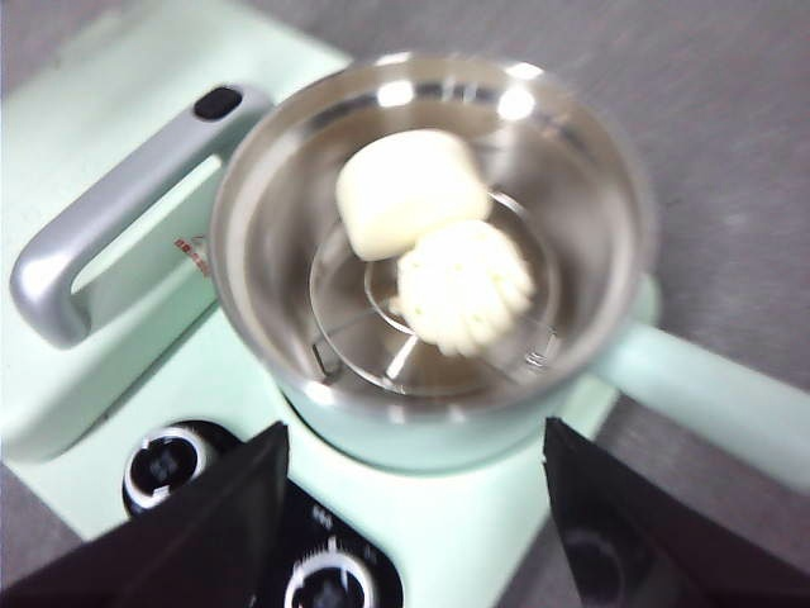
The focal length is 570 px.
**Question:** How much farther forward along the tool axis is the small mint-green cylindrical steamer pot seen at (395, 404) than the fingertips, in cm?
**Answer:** 4.6 centimetres

